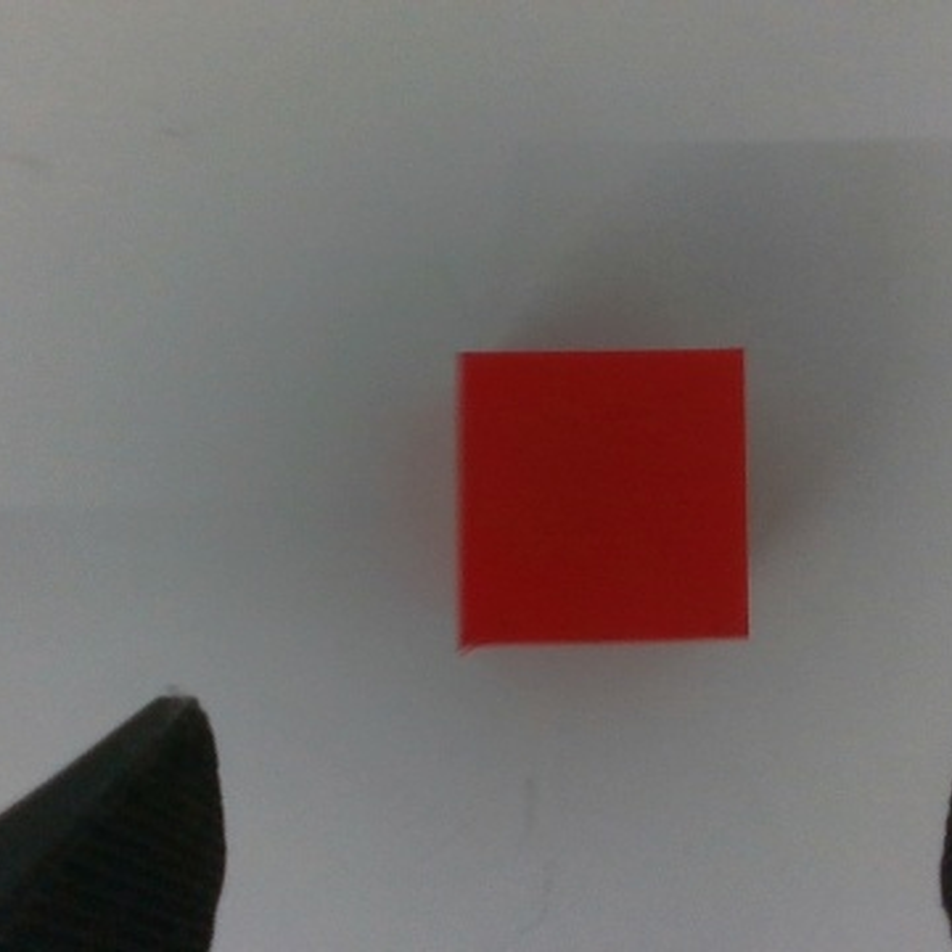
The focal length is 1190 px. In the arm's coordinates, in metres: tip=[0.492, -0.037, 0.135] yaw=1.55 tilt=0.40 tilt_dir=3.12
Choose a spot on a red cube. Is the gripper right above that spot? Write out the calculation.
Red cube: pixel (604, 432)
Where the gripper would land: (549, 651)
Offset right in the picture ≈ 0.008 m
Offset up in the picture ≈ 0.043 m
Picture right, in the arm's axes = (cos(yaw), sin(yaw)) = (cos(1.55), sin(1.55)) = (0.021, 1.000)
Picture up, in the arm's axes = (-sin(yaw), cos(yaw)) = (-1.000, 0.021)
Move = offset right × picture right + offset up × picture up = 0.008 × (0.021, 1.000) + 0.043 × (-1.000, 0.021) = (-0.043, 0.009) m
Goal = tip + move = (0.492, -0.037) + (-0.043, 0.009) = (0.449, -0.028) m
Length of the move = √((-0.043)² + 0.009²) = 0.044 m
Lined up (within 0.02 m)? 0.044 ≥ 0.02, so no
